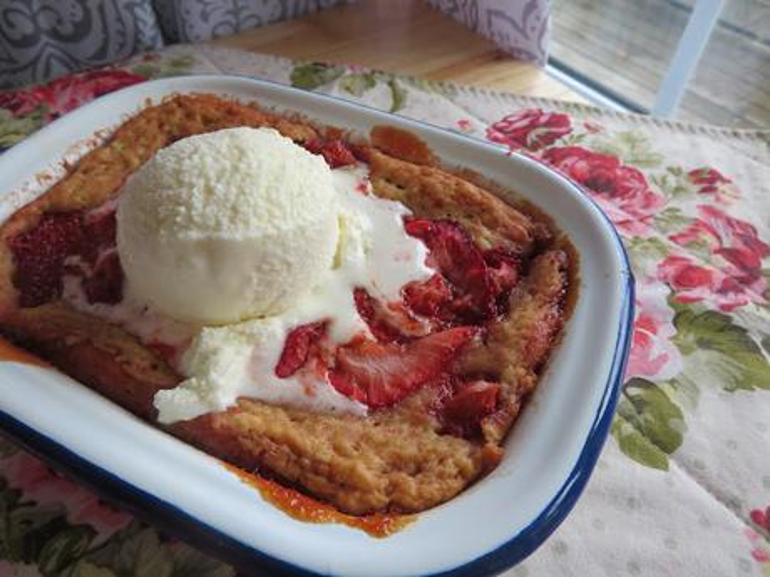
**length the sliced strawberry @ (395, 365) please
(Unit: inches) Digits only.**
1.4

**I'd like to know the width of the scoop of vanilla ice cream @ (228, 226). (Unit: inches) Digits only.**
2.1

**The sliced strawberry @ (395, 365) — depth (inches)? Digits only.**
9.8

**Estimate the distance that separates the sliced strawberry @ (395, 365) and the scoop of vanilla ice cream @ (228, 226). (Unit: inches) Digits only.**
2.0

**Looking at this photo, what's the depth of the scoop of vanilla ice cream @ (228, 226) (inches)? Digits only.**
9.9

